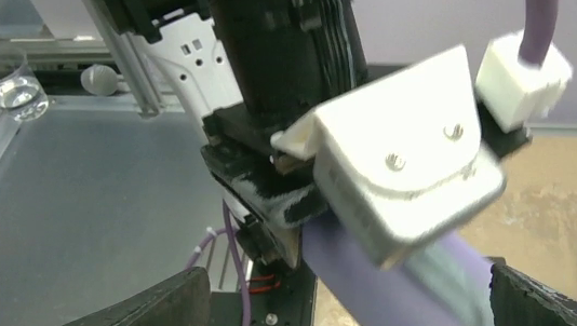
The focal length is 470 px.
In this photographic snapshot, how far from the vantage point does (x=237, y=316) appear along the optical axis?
1.879ft

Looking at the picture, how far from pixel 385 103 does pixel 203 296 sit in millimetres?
78

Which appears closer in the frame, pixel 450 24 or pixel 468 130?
pixel 468 130

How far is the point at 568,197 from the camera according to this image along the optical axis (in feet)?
1.99

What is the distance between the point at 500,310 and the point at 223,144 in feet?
0.48

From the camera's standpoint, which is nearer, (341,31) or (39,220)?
(341,31)

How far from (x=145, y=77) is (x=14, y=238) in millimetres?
296

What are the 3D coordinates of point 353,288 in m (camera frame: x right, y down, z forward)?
(0.028, 0.055, 0.200)

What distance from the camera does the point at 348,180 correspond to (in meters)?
0.12

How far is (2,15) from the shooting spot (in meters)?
1.11

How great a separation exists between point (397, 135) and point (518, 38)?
41mm

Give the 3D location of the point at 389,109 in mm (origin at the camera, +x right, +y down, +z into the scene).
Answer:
(27, -14, 125)

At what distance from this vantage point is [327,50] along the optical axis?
18.8 cm

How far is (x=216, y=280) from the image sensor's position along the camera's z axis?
611 mm

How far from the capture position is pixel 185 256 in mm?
642

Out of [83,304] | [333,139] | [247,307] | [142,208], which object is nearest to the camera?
[333,139]

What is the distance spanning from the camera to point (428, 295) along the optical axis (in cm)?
17.0
